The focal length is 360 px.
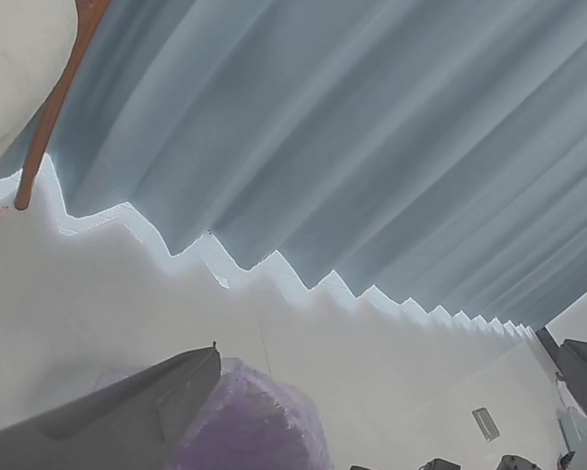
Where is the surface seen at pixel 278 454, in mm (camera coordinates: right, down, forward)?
(-28, 259, 413)

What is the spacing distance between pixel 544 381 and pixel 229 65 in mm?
2190

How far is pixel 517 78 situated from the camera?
0.613 metres

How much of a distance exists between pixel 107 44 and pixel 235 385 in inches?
20.82

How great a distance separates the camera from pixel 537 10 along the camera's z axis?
54.1cm

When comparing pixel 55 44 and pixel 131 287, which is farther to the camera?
pixel 131 287

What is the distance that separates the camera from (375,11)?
0.452 m

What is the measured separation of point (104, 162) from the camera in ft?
1.906

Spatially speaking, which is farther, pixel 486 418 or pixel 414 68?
pixel 486 418

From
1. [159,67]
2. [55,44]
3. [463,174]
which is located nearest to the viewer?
[55,44]

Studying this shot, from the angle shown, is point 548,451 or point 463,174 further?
point 548,451

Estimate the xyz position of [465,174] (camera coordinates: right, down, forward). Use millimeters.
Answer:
(439, -150, 855)

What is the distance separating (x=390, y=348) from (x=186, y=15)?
1.009m

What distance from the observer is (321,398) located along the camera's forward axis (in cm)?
79.8

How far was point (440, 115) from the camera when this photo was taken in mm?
707

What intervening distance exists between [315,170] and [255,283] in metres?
0.346

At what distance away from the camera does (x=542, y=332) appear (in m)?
2.115

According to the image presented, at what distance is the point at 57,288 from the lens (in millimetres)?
582

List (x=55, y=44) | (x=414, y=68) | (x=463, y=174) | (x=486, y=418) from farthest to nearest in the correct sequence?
(x=486, y=418) > (x=463, y=174) > (x=414, y=68) > (x=55, y=44)

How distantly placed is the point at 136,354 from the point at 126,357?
1.8cm

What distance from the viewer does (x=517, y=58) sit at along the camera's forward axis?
59.9 cm

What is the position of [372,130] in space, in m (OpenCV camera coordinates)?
(0.143, -0.191, 0.636)

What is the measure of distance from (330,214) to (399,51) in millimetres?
431
